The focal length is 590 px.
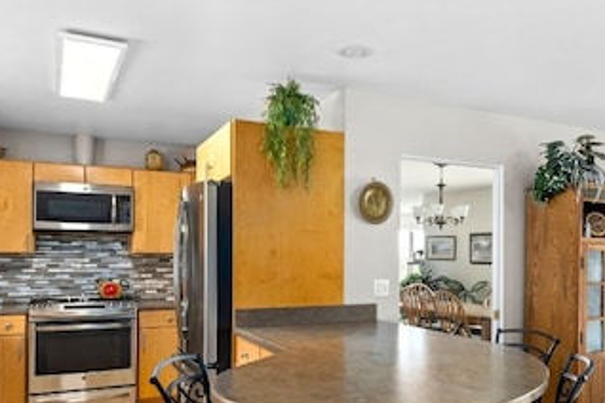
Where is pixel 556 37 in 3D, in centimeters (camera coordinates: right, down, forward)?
(128, -81, 294)

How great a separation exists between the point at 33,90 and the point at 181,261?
158cm

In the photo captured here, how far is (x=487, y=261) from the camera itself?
27.5 feet

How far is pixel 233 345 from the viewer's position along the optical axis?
132 inches

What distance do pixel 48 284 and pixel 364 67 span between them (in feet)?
11.7

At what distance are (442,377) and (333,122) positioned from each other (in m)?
2.42

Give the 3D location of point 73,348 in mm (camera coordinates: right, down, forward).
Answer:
(-1764, 1170, 4748)

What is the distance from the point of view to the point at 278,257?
11.5ft

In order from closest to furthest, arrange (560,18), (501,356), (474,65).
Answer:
(501,356), (560,18), (474,65)

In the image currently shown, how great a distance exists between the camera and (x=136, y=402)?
492cm

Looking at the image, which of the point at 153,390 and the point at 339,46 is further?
the point at 153,390

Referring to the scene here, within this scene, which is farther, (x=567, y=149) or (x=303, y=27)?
(x=567, y=149)

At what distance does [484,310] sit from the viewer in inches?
240

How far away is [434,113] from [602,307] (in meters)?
1.86

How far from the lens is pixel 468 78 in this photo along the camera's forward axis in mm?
3623

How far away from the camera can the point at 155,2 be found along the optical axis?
9.11 ft

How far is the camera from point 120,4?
2.80m

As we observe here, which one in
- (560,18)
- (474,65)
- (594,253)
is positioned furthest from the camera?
(594,253)

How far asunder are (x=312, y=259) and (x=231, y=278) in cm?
52

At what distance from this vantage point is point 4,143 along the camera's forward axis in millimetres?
5511

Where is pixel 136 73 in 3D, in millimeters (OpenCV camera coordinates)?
(-959, -735, 3762)

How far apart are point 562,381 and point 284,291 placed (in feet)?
6.13

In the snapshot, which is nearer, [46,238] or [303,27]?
[303,27]
